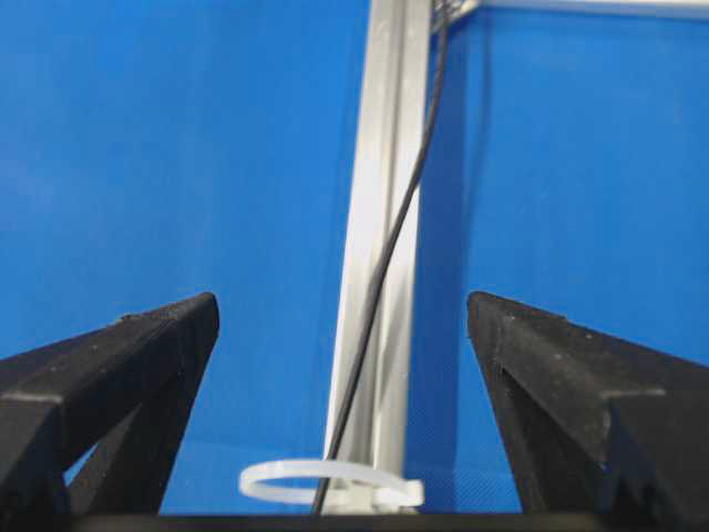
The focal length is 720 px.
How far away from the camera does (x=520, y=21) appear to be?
0.390 m

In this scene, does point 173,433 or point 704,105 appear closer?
point 173,433

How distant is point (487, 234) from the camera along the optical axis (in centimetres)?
33.5

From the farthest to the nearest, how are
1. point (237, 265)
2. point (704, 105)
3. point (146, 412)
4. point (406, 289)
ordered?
point (704, 105), point (237, 265), point (406, 289), point (146, 412)

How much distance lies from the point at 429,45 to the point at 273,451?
0.658 ft

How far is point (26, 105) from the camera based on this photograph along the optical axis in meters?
0.361

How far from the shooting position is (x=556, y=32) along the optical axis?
387 mm

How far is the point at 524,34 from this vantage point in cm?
38.6

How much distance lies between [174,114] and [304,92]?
0.066 meters

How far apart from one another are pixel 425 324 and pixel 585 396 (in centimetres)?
22.5

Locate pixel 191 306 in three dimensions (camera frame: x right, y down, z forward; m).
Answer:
(-0.030, 0.006, 0.135)

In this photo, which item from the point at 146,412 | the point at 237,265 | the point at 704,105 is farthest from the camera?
the point at 704,105

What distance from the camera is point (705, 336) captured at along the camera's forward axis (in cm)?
31.3

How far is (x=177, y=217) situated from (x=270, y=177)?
4.8 centimetres

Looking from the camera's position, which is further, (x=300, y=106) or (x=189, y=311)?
(x=300, y=106)

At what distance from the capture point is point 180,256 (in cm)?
32.9

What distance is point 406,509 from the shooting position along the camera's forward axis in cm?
26.0

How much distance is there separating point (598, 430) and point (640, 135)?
308 millimetres

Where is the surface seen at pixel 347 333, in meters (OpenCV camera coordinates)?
(-0.001, 0.022, 0.285)

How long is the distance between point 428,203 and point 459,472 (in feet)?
0.411

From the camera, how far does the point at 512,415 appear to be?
132mm

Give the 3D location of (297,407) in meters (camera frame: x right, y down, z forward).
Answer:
(-0.022, 0.054, 0.299)

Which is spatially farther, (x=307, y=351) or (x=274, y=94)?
(x=274, y=94)
